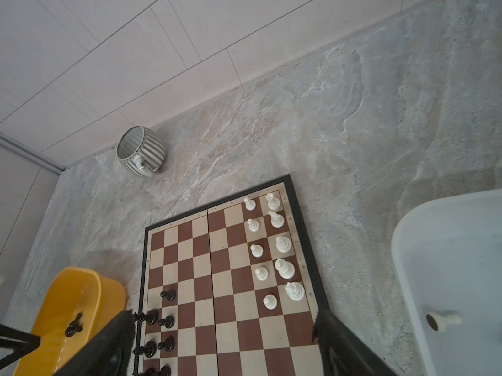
finger alignment to the board at (235,337) (centimetres) = 2 right, then 18 down
the black pawn at (168,321) along-axis offset from the jaw tips (centimetres) = 15
the black pawn at (168,321) offset from gripper (L/R) (centimetres) = 8 left
the board at (235,337) distance along gripper axis (centimetres) = 11
